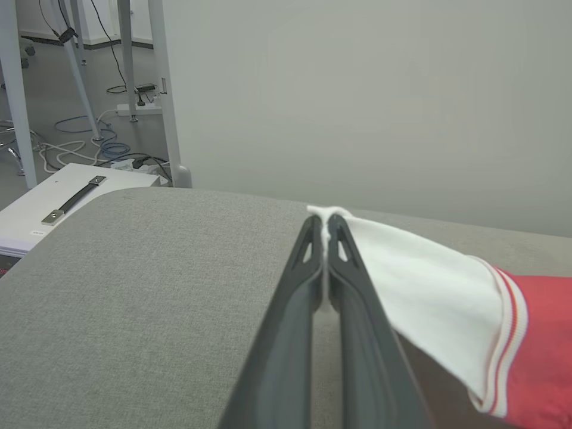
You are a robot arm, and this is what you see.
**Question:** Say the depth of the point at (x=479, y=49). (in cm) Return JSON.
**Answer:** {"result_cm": 48.7}

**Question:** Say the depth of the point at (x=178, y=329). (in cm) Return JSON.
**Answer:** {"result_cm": 29.6}

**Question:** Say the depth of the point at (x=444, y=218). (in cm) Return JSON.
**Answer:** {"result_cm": 72.4}

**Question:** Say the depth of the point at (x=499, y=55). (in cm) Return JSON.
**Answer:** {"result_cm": 48.5}

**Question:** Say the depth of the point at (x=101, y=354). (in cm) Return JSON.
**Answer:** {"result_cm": 27.6}

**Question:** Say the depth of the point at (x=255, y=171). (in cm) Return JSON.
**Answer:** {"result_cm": 73.8}

